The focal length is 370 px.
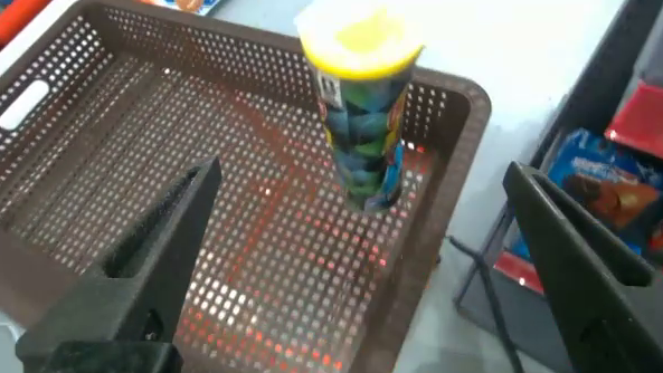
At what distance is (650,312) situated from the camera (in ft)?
0.233

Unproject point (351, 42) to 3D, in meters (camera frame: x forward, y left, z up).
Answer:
(0.191, -0.011, 0.074)

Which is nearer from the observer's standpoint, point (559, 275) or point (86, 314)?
point (86, 314)

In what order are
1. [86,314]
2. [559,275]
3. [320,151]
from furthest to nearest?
[320,151]
[559,275]
[86,314]

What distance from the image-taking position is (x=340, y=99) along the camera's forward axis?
0.211 m

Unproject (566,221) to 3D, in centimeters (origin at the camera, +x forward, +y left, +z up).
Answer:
(9.5, -6.2, -0.9)

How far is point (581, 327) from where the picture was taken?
0.283 feet

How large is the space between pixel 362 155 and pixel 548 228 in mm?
172

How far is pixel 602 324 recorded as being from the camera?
79 mm

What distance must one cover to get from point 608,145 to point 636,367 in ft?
2.002

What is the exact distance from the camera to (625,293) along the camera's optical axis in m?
0.075

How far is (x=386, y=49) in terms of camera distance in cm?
18.9

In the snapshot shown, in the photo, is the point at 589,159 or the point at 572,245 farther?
the point at 589,159

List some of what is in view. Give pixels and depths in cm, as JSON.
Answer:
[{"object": "chips can", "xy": [366, 120], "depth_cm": 22.4}]

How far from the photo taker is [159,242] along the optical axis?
0.087m

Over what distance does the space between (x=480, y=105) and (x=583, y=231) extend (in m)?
0.259

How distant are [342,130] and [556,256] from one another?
16.2 centimetres

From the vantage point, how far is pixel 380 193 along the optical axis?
12.98 inches
